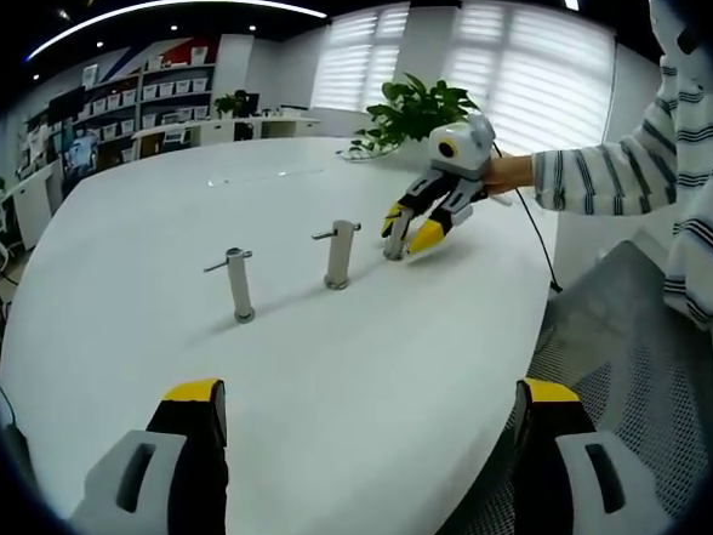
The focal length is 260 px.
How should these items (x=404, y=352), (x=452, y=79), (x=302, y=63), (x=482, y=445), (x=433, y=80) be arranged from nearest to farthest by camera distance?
(x=482, y=445), (x=404, y=352), (x=452, y=79), (x=433, y=80), (x=302, y=63)

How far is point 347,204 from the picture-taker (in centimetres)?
44.9

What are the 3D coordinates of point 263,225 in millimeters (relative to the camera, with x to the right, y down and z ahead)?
(-130, -59, 340)

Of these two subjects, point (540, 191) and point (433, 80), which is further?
point (433, 80)

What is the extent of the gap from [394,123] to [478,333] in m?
0.778

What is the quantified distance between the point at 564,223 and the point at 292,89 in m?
4.837

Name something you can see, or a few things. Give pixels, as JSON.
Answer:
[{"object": "striped sleeve", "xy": [592, 171]}]

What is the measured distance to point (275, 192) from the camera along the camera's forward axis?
45.3cm

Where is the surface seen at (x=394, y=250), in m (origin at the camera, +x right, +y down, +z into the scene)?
(0.047, -0.021, 0.313)

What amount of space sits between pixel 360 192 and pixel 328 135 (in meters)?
3.672

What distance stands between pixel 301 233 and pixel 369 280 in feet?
0.400

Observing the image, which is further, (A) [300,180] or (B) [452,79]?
(B) [452,79]

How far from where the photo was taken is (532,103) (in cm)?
157.4

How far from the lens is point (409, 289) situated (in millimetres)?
273

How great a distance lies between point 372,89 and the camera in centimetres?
282.3

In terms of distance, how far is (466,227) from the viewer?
467 mm

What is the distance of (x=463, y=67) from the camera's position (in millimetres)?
1883

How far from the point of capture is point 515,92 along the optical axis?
1.643 m
